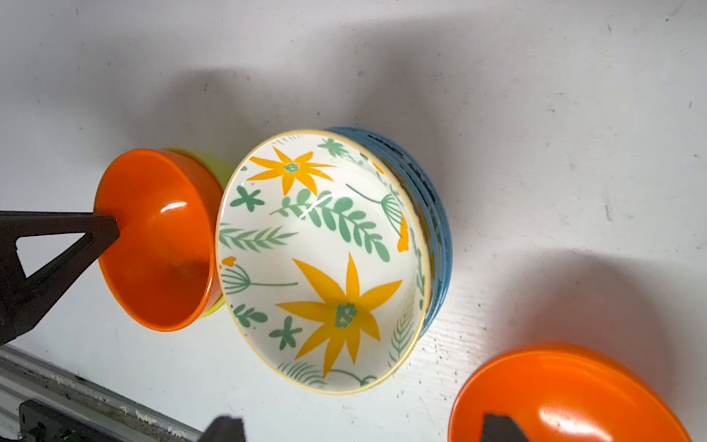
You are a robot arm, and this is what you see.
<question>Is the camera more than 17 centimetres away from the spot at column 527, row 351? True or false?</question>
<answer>True</answer>
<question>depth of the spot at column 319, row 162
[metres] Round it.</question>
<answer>0.24 metres</answer>
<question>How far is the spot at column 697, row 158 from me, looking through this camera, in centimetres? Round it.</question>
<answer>22 centimetres</answer>
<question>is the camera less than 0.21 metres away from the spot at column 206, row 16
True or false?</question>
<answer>False</answer>
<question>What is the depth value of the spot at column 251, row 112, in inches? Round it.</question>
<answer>13 inches</answer>
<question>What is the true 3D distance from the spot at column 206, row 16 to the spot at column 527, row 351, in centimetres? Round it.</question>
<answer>31 centimetres</answer>
